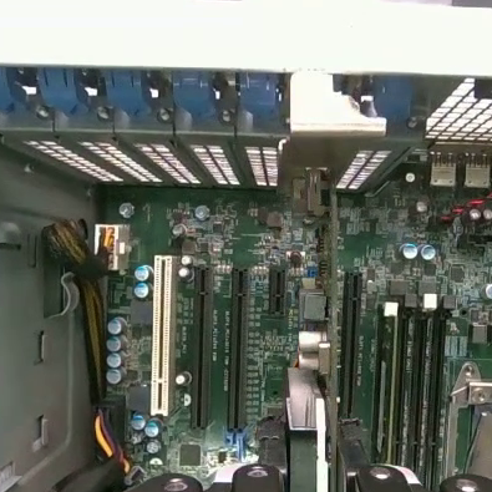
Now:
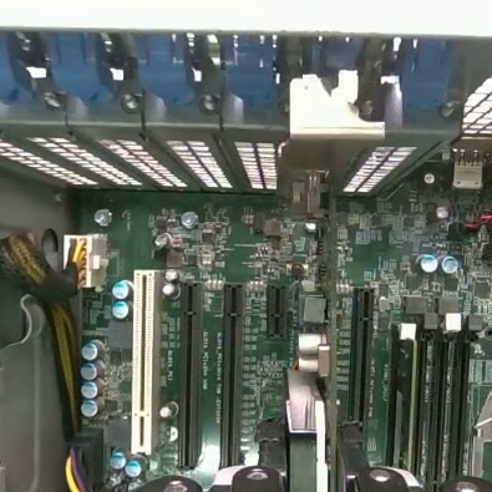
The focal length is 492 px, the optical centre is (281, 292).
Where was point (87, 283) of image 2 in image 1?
[114, 266]
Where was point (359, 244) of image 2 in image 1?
[349, 234]
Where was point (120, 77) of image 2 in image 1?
[156, 95]
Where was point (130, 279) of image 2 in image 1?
[150, 264]
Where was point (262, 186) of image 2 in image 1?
[265, 183]
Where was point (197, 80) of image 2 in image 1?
[217, 98]
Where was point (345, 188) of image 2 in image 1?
[337, 185]
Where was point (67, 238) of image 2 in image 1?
[98, 227]
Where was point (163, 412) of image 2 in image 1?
[178, 380]
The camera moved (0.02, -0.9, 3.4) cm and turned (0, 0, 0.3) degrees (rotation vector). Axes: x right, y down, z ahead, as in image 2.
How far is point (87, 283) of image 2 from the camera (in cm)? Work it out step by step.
Match in image 1: (114, 266)
Lens distortion: small
Corrected for the turn = (114, 266) rotated by (0, 0, -0.3) degrees = (114, 267)
Shift in x = 114 - 87 = 27 px
Pixels from centre = 114 - 281 = -167 px
Depth = (focal length * move right - pixels from centre * move ahead) / shift = (492 * 0.02 - (-167) * 3.4) / 27 = (9.84 - (-567.8)) / 27 = 577.64 / 27 = 21.4 cm
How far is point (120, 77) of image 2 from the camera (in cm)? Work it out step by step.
Match in image 1: (156, 95)
Lens distortion: small
Corrected for the turn = (156, 95) rotated by (0, 0, -0.3) degrees = (155, 96)
Shift in x = 155 - 120 = 35 px
Pixels from centre = 155 - 281 = -126 px
Depth = (focal length * move right - pixels from centre * move ahead) / shift = (492 * 0.02 - (-126) * 3.4) / 35 = (9.84 - (-428.4)) / 35 = 438.24 / 35 = 12.5 cm
